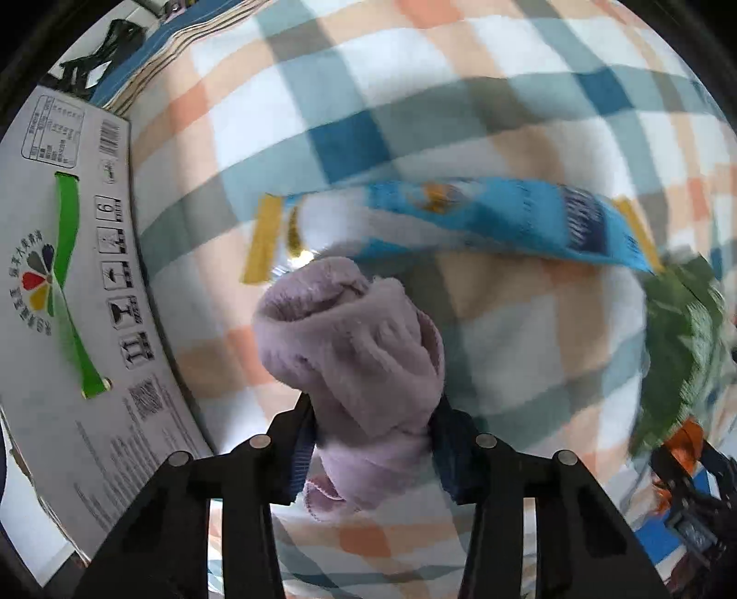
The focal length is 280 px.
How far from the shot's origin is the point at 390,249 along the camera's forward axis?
0.10 meters

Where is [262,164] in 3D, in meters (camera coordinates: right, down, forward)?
(-0.043, -0.058, 0.094)

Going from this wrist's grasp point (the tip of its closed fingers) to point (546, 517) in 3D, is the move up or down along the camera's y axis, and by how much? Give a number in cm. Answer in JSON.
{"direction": "down", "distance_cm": 2.2}

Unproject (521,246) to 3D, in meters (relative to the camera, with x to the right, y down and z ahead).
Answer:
(0.053, -0.024, 0.088)

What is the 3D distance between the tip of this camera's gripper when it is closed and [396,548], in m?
0.11

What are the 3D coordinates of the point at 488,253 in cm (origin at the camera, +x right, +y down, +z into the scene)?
(4.2, -2.1, 9.3)

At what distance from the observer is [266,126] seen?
0.297 ft

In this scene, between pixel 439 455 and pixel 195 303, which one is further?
pixel 195 303

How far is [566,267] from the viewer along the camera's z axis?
9.0cm

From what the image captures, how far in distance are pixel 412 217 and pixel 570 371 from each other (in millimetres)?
90

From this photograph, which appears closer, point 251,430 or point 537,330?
point 537,330

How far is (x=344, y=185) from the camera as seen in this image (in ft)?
0.31

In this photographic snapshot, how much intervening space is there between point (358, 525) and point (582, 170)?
0.677 feet

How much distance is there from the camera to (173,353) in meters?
0.12

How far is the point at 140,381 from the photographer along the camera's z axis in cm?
11.6

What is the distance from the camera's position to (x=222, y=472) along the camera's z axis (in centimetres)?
6.5

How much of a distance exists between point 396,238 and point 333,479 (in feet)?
0.30

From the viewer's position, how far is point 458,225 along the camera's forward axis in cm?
8.8

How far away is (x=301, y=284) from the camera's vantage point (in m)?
0.09

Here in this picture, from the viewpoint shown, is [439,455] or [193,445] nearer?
[439,455]

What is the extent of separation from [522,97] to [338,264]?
100 mm

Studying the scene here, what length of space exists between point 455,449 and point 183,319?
0.410ft

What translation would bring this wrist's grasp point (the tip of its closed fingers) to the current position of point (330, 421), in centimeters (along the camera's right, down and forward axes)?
(-1.3, -0.1, -4.6)

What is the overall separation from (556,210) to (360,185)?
0.07 meters

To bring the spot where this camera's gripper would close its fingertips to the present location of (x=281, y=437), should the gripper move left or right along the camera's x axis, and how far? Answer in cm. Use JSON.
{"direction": "left", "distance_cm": 2.8}
